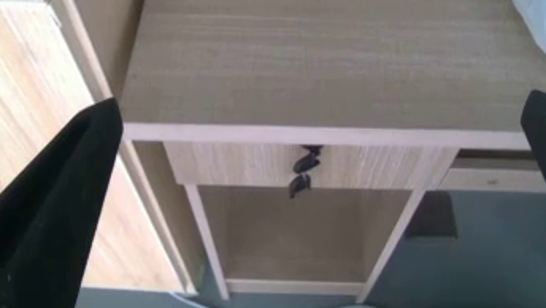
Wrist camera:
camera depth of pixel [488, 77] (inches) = 19.0
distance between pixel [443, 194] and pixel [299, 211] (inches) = 14.5
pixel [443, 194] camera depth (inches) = 47.3
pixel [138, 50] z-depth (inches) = 19.4
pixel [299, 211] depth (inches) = 41.8
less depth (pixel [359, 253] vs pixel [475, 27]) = pixel [475, 27]
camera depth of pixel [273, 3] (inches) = 20.8
